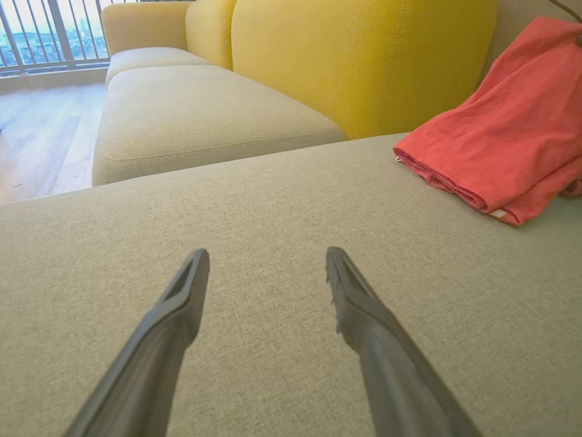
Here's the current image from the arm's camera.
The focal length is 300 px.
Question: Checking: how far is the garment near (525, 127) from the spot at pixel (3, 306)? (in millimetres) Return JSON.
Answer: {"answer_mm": 488}

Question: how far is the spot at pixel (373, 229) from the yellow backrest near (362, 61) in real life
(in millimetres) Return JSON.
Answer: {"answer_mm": 542}

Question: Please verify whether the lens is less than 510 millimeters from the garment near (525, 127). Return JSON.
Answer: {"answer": true}

